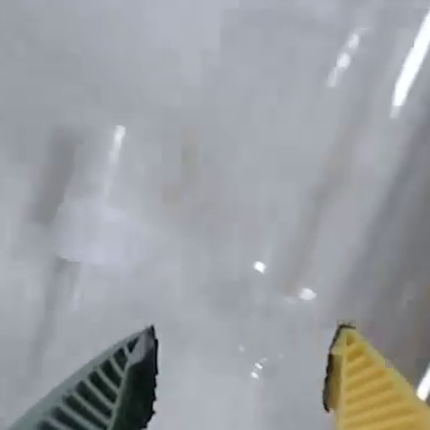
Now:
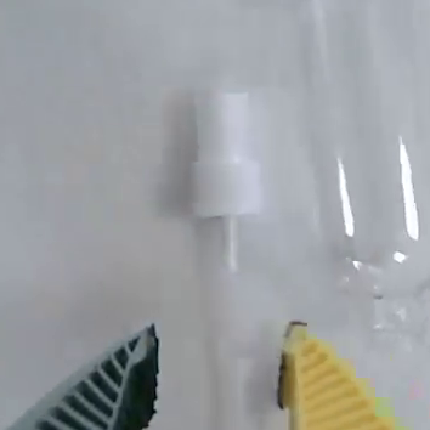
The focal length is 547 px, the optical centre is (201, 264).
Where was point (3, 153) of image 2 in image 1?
out of view
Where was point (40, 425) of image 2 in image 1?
on the gripper
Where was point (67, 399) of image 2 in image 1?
on the gripper
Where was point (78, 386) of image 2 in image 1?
on the gripper
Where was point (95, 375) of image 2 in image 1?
on the gripper
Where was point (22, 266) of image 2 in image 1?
out of view
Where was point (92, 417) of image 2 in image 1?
on the gripper
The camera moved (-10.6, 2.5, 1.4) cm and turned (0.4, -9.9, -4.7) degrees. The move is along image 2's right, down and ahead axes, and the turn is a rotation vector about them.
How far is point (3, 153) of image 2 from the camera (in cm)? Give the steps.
Same point in image 1: out of view, so can't triangulate
Depth ≈ 19.3 cm
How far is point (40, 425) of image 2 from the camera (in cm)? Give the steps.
Same point in image 1: it moves with the camera, so can't triangulate
Depth ≈ 9.8 cm
